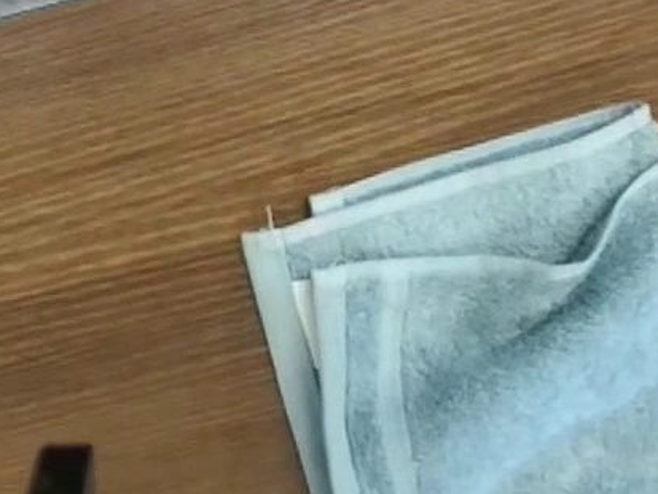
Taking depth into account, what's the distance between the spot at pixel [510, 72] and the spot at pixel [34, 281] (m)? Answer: 0.215 metres.
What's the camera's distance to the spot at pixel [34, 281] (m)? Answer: 0.473 metres.
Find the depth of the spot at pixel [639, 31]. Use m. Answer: 0.509 metres.
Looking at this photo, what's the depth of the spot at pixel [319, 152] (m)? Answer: 0.490 metres.
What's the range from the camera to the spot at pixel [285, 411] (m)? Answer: 0.505 metres.
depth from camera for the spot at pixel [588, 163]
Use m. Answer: 0.507 metres.
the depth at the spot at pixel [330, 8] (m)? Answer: 0.481 metres.
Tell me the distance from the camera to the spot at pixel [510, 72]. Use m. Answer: 0.501 metres.
